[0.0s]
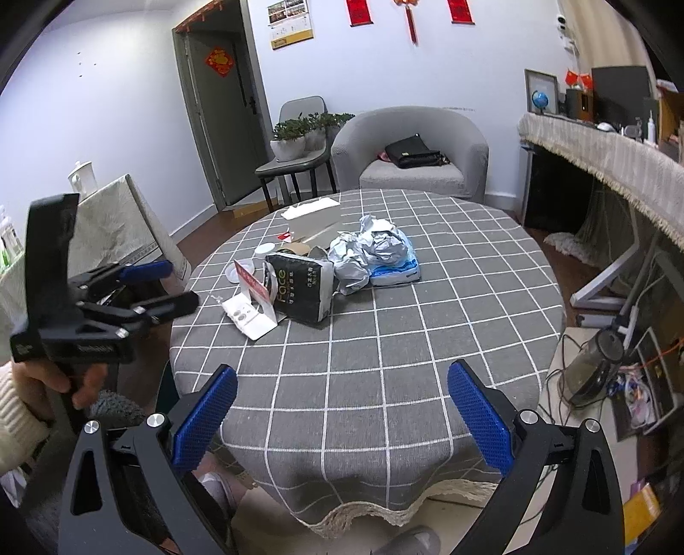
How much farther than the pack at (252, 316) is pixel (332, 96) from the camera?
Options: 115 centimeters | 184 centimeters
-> 115 centimeters
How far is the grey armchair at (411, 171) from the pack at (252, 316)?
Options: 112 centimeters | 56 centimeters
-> 112 centimeters
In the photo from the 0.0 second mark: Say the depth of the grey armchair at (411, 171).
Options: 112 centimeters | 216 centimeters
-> 112 centimeters
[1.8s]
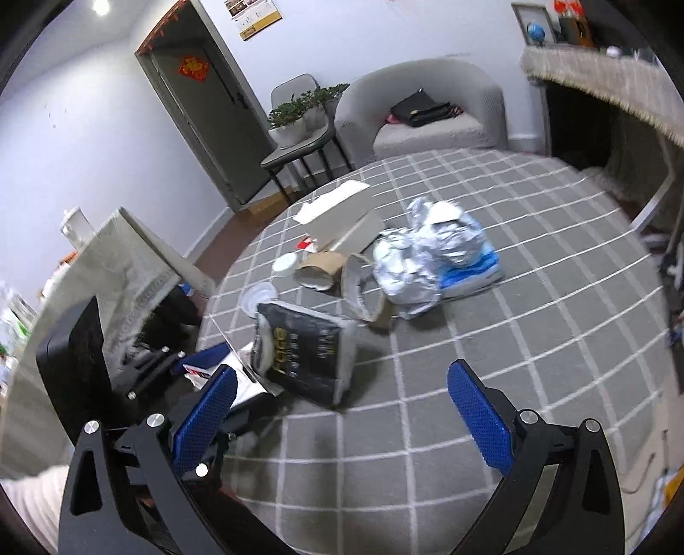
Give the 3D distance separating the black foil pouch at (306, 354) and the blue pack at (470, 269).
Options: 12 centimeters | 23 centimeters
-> 12 centimeters
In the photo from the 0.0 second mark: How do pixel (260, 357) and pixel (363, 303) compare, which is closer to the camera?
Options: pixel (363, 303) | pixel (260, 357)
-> pixel (260, 357)
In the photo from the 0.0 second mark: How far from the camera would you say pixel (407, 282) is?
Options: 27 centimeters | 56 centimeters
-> 27 centimeters
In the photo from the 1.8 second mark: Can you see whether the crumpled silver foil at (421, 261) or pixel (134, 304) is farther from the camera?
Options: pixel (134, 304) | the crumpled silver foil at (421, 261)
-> pixel (134, 304)
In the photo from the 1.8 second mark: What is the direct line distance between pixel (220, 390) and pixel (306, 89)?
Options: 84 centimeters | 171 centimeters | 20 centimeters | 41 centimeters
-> 171 centimeters
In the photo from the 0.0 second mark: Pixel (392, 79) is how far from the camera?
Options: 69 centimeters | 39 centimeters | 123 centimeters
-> 123 centimeters
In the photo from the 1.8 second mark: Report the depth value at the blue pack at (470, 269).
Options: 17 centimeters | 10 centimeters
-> 17 centimeters
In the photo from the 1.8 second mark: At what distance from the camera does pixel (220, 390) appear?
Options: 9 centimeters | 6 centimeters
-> 9 centimeters
